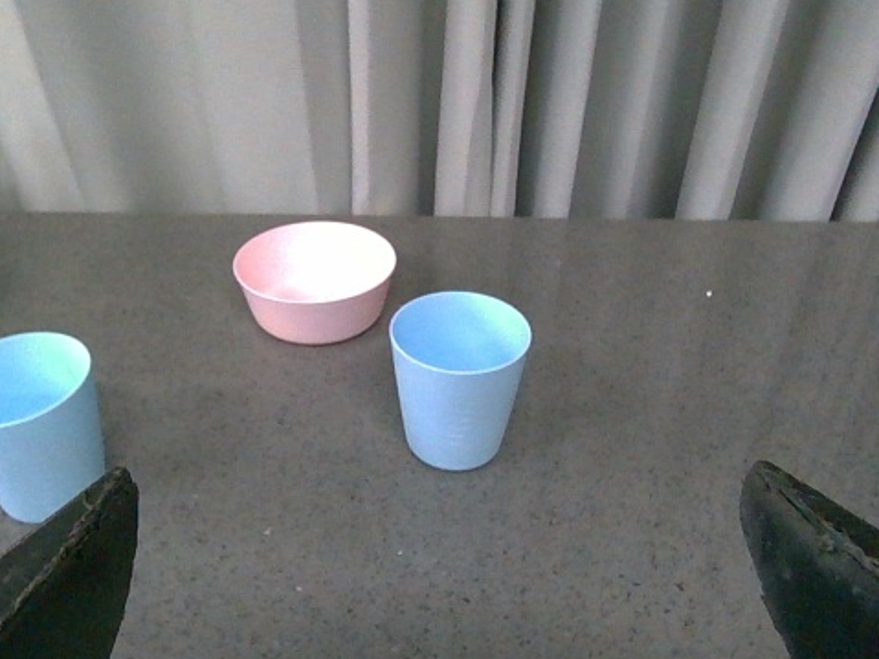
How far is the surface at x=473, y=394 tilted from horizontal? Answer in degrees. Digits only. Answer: 81
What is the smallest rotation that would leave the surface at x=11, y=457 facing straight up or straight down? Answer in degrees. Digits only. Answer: 81
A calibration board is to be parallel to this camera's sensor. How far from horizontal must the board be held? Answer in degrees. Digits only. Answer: 56
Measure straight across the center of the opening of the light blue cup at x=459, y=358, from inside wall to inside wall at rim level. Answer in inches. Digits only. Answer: 3
